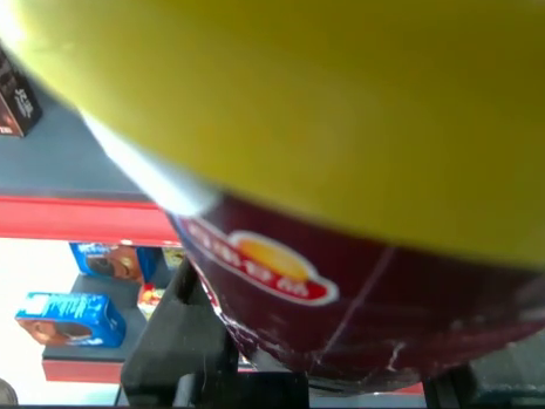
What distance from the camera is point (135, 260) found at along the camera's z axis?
0.68 metres

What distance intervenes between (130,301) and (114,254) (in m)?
0.09

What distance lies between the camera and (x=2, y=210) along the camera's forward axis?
34.0cm

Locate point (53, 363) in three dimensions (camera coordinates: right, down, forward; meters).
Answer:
(-0.357, 0.260, 0.642)

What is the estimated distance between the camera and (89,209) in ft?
1.11

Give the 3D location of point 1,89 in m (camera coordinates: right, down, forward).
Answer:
(-0.236, -0.100, 0.349)

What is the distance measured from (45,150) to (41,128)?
36mm

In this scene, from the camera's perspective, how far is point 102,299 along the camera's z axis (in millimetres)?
620

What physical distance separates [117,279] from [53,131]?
0.40 metres

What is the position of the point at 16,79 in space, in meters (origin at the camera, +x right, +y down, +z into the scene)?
(-0.235, -0.115, 0.367)

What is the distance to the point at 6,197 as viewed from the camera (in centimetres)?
33.5

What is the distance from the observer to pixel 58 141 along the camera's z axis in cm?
37.9

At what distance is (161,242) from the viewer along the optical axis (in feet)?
1.15

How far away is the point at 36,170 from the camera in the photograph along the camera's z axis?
35.3 cm

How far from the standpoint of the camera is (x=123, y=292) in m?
0.71
